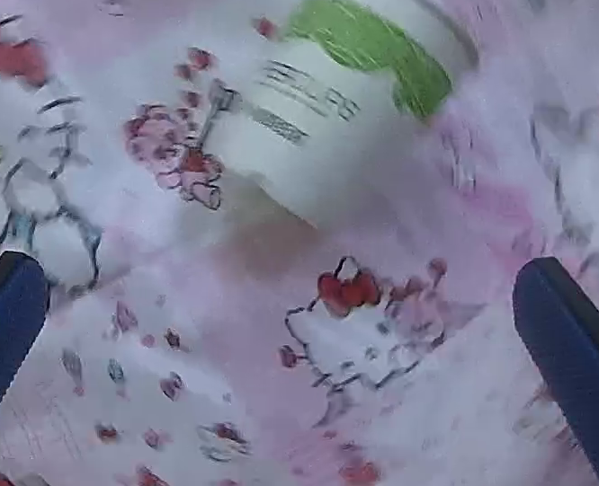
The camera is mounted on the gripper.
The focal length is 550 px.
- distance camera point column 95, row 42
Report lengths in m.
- Its depth is about 0.223 metres.
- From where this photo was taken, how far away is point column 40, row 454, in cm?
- Approximately 20.7 centimetres.
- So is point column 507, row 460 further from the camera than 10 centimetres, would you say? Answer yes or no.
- yes
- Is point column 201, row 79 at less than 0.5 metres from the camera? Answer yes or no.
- yes
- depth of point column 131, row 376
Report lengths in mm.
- About 212 millimetres from the camera.
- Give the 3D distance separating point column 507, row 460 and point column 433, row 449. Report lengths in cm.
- That's roughly 3.3 centimetres.
